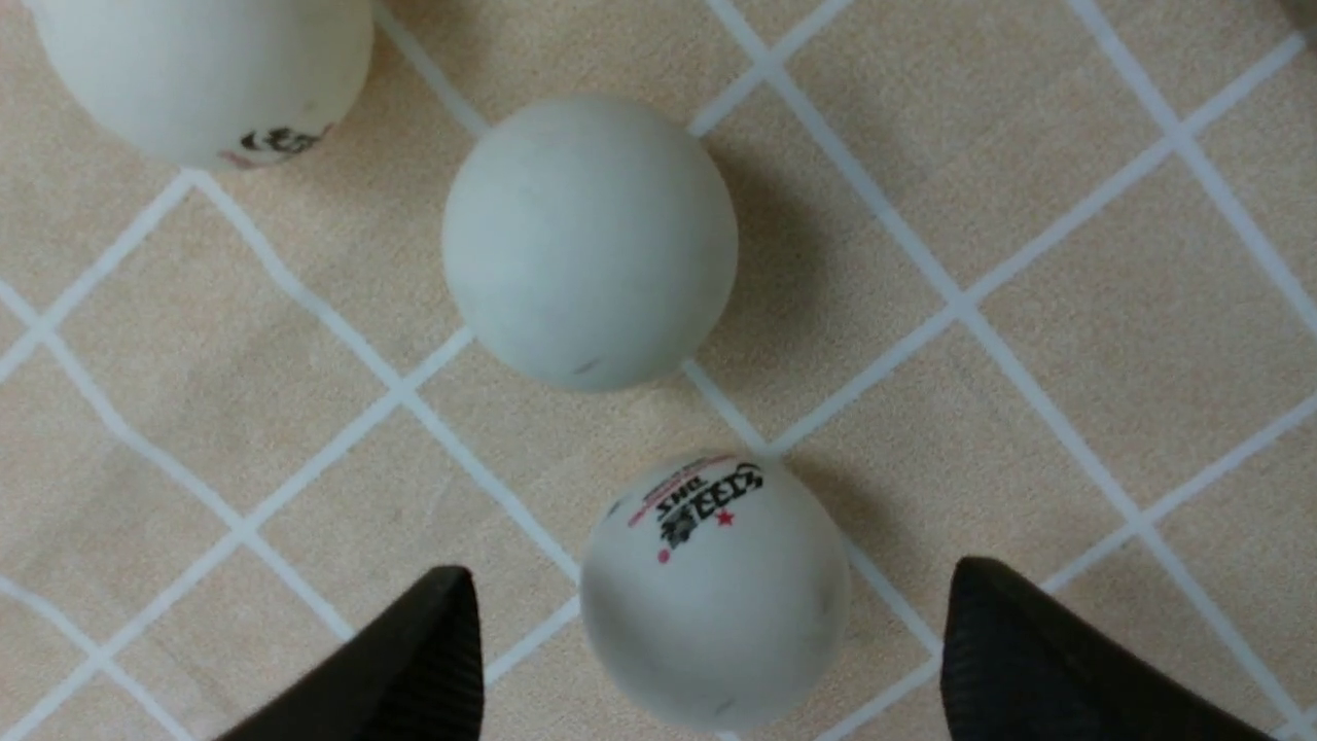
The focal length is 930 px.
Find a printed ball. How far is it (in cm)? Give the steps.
Location: (715, 574)
Edges: (624, 691), (811, 493)
Size in the image = √((811 - 624)² + (691 - 493)²) = 272 px
True size ≈ 3.8 cm
Distance = focal length · true size / size in the image = 930 · 3.8 / 272 = 13.0 cm
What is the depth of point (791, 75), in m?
0.140
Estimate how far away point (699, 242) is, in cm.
11.6
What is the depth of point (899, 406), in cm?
15.2
